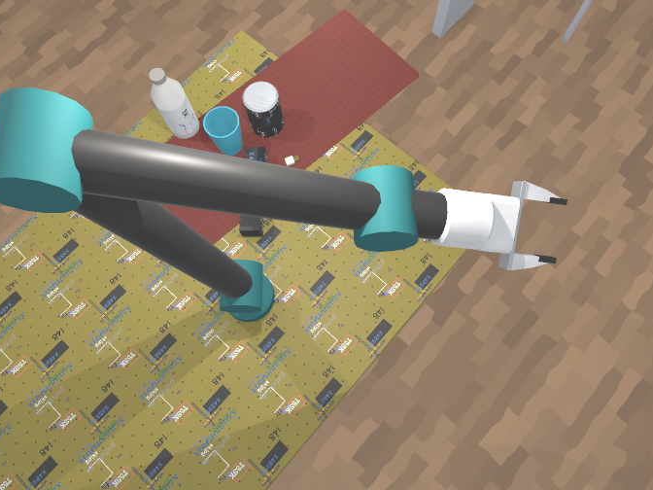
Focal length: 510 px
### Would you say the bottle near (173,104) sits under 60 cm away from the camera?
No

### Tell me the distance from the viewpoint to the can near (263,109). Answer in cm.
The depth is 103.7 cm.

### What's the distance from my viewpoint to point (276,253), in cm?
Estimated at 105.7 cm.

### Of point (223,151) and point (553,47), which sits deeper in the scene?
Point (553,47), I'd say.

